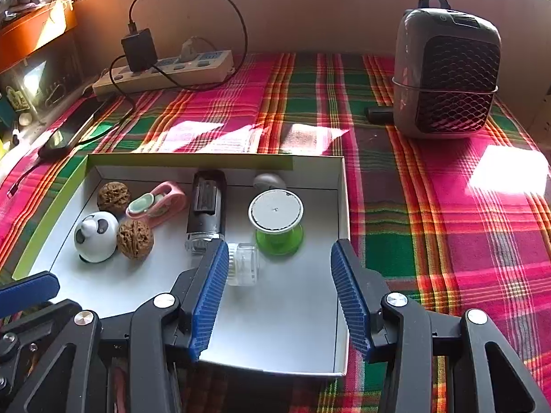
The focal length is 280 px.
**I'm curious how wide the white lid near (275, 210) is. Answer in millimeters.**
34 millimetres

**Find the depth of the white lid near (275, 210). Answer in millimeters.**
172 millimetres

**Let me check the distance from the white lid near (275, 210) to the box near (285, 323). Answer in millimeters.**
70 millimetres

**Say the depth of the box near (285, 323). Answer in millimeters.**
150 millimetres

